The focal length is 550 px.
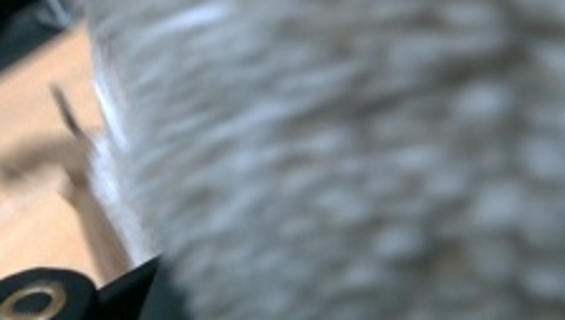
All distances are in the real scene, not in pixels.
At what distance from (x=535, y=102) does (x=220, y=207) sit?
3.4cm

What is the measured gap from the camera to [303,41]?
55mm

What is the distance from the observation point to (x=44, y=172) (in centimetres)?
39.2

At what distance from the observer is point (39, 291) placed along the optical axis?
0.074 meters

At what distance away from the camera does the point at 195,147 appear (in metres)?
0.062

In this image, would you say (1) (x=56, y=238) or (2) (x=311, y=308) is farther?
(1) (x=56, y=238)

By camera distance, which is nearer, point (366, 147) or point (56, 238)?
point (366, 147)

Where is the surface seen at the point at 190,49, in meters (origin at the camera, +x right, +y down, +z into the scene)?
(-0.010, -0.012, 0.060)

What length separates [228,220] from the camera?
61 mm

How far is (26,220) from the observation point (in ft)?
1.181

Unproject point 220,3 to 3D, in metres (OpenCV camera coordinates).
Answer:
(-0.006, -0.017, 0.058)

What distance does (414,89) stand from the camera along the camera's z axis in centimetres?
5.2

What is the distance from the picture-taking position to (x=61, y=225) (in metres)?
0.349

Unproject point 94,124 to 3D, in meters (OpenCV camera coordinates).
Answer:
(-0.141, -0.027, 0.421)

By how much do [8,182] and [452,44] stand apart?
0.400m

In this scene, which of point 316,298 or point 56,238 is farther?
point 56,238

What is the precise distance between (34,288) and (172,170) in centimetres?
2.7

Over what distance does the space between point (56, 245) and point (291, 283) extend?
12.26 inches

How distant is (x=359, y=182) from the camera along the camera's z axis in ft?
0.177
